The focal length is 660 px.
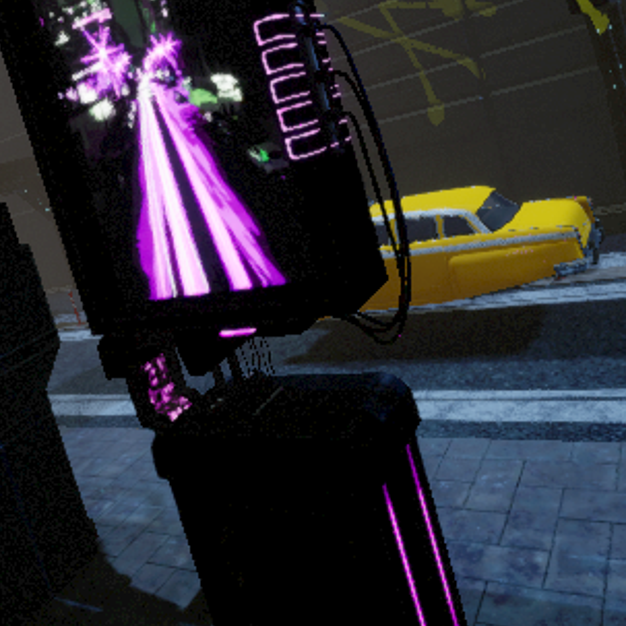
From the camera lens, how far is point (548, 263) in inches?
344

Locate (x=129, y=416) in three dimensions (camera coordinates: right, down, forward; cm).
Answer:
(-299, 154, 1088)

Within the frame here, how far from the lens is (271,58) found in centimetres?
304

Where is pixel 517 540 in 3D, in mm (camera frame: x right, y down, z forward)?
(1672, 1802, 6134)

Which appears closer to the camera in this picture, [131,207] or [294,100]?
[294,100]

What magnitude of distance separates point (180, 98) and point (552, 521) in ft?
15.9

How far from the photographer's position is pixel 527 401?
26.8 feet

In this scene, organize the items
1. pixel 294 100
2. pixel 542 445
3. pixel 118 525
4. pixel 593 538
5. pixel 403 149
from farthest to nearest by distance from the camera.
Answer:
pixel 403 149
pixel 118 525
pixel 542 445
pixel 593 538
pixel 294 100

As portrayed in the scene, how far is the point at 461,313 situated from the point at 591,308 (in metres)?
2.01

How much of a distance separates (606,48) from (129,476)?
11.4 m

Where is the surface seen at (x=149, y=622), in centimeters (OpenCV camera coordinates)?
(-147, 262, 632)

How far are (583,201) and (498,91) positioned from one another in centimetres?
637

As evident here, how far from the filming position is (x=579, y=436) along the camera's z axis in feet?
23.9

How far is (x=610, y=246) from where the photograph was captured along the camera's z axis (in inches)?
492

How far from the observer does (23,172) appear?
21.1 metres

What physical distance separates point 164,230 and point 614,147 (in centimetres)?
1359

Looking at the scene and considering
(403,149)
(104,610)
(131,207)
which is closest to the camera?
(131,207)

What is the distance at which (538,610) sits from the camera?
5.42 m

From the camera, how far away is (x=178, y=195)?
12.3 ft

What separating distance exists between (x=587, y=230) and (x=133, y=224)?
24.2 ft

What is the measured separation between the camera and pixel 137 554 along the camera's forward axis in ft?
24.0

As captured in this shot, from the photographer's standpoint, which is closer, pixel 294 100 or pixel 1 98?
pixel 294 100
